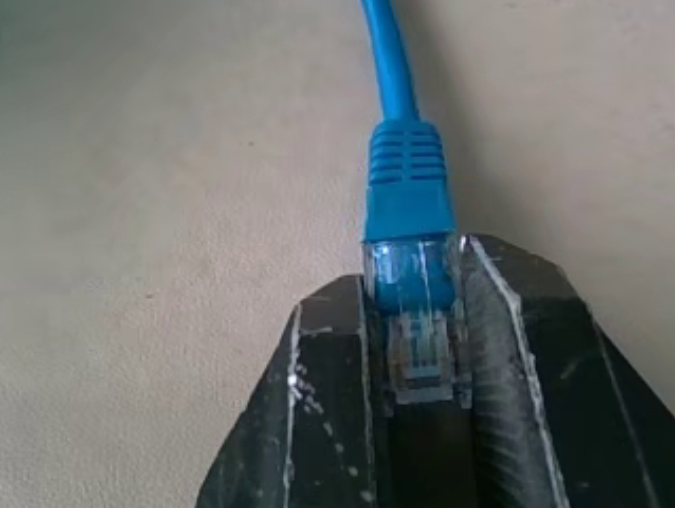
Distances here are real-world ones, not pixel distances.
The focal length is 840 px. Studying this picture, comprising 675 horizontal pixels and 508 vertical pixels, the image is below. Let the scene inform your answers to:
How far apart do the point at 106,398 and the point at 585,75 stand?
0.08 m

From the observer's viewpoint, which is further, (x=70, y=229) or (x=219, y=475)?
(x=70, y=229)

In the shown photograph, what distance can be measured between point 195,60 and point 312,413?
79 mm

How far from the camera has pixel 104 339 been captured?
0.345 feet

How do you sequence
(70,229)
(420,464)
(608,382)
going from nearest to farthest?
(608,382), (420,464), (70,229)

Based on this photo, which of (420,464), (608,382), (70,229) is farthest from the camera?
(70,229)

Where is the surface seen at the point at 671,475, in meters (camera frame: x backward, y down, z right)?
(-0.062, 0.017, 0.025)

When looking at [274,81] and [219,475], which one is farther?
[274,81]

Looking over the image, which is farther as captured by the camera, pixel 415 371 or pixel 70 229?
pixel 70 229

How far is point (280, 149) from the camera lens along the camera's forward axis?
0.393 ft

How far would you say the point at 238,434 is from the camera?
7.4 cm

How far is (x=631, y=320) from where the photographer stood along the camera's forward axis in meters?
0.10

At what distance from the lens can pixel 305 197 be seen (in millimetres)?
114

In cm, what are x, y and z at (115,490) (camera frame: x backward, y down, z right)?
(-9.4, 2.7, -2.5)

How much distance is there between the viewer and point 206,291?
10.8 centimetres

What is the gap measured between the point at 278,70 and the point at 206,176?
23 mm

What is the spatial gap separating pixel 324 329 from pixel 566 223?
4.3 centimetres

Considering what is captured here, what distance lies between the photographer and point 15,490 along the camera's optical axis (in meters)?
0.10

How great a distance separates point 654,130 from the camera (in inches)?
4.70

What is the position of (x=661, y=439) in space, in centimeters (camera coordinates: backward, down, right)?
(-6.5, 1.4, 2.5)

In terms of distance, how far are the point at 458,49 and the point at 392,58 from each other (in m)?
0.01

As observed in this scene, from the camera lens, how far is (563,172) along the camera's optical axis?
11.4 centimetres
